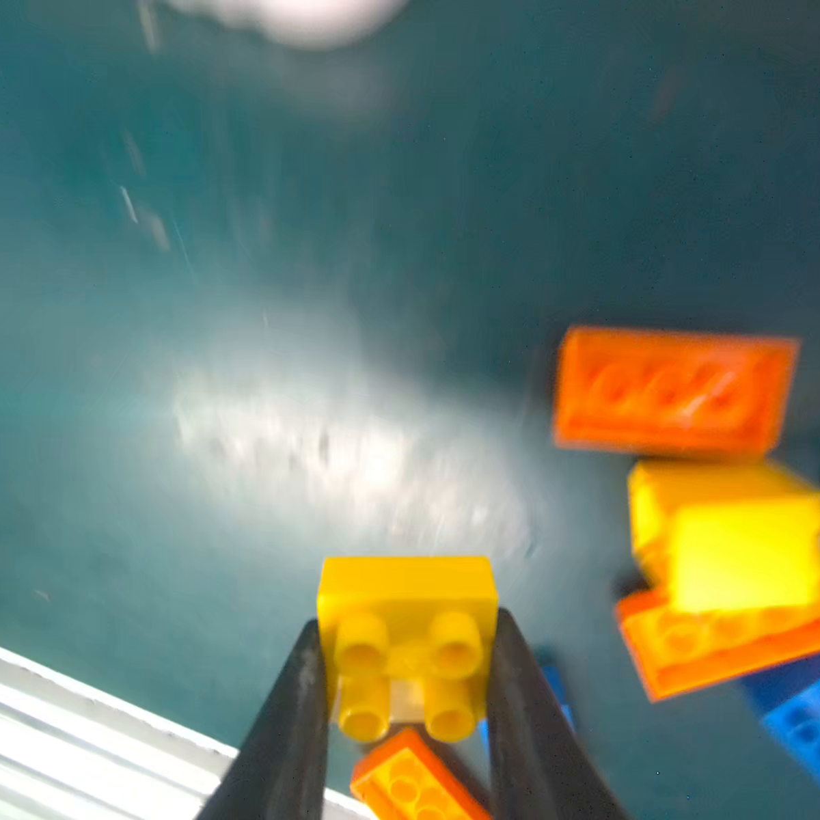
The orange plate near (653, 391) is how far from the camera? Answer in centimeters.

Approximately 15 cm.

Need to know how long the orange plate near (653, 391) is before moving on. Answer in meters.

Approximately 0.07 m.

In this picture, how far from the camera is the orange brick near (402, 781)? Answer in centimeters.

I'd say 18 cm.

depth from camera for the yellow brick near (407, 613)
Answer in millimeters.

It's about 81 mm away.

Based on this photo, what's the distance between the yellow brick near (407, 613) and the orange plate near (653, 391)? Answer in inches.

Approximately 4 in.

